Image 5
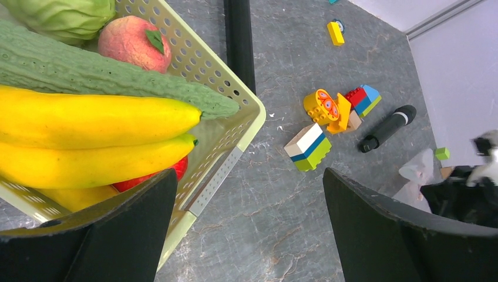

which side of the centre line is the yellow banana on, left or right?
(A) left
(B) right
(A) left
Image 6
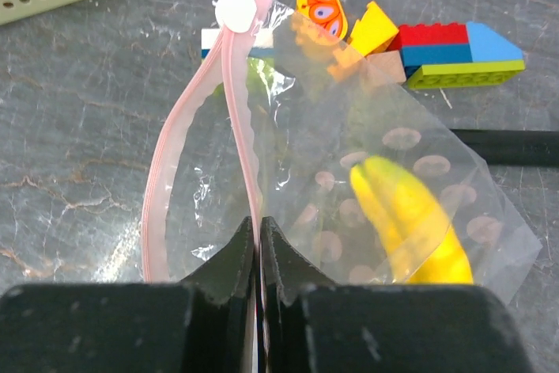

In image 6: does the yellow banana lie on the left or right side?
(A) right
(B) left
(A) right
